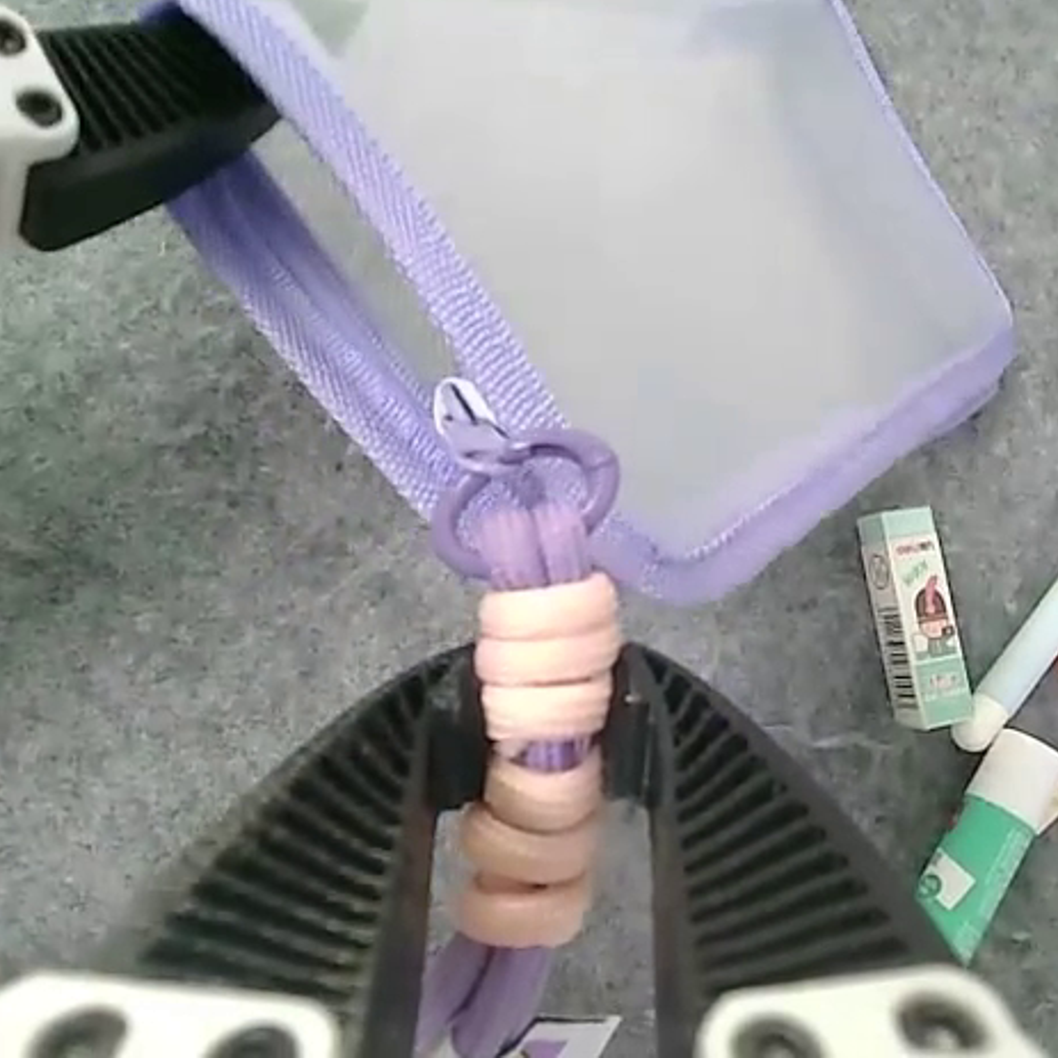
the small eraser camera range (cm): 28.3
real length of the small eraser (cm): 6.0
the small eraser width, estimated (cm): 2.1
